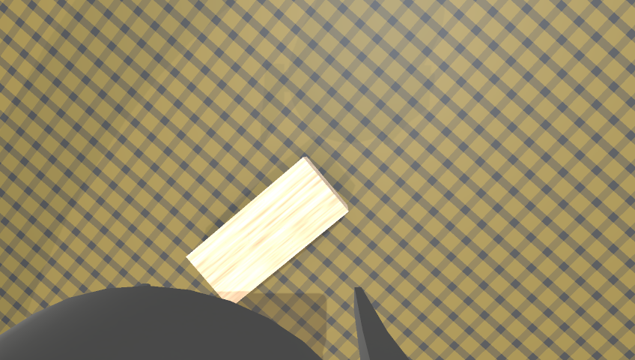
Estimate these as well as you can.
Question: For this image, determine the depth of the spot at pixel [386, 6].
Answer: Looks like 9.0 inches.

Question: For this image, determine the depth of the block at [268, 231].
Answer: Looks like 8.7 inches.

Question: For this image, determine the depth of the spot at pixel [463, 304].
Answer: Looks like 9.6 inches.

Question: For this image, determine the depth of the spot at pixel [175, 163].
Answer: Looks like 9.7 inches.

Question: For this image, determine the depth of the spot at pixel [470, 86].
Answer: Looks like 9.1 inches.

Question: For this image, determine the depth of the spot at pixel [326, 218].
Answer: Looks like 8.6 inches.

